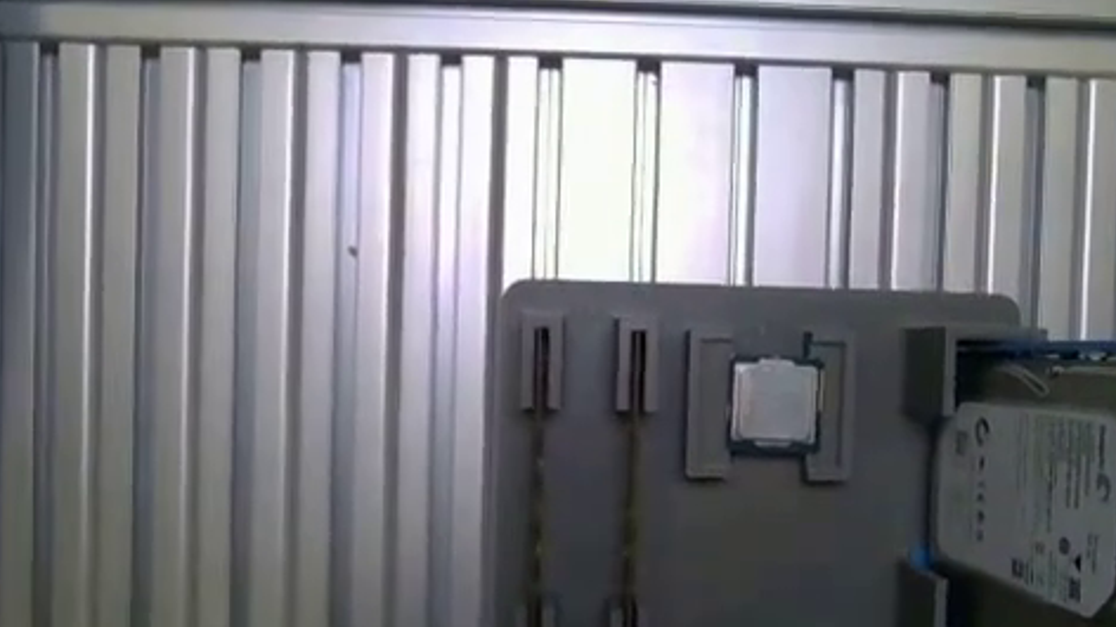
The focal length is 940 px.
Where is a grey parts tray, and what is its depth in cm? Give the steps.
Position in the image: (715, 502)
Opposite edges: (493, 512), (926, 523)
Span in the image = √((926 − 493)² + (523 − 512)²) = 433 px
True span ≈ 17.2 cm
Distance = focal length × true span ÷ span in the image = 940 × 17.2 ÷ 433 = 37.3 cm
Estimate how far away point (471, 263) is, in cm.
37.2
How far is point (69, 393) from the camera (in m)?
0.37
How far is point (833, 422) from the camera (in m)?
0.36
